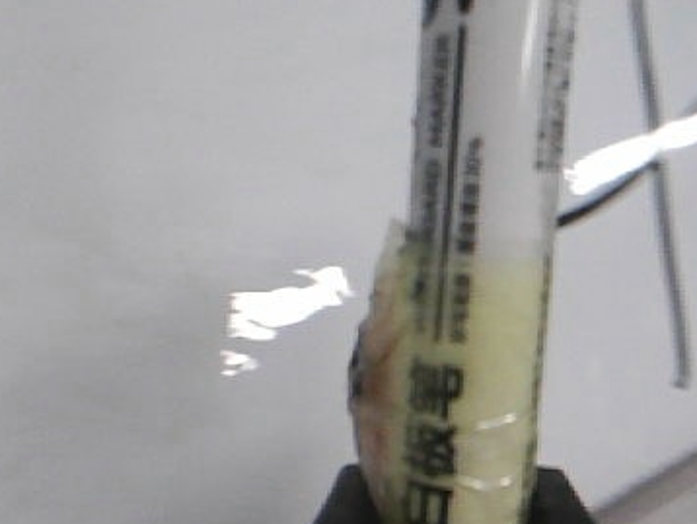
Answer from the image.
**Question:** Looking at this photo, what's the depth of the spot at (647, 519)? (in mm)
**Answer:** 227 mm.

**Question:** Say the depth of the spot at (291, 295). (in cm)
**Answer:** 19.6 cm.

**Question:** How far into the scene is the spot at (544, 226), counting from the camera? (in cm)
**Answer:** 9.7 cm.

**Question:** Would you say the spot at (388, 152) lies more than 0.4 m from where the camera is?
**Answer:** No.

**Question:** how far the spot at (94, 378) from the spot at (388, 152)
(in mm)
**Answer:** 74 mm.

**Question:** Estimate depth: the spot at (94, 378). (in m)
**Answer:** 0.182 m.

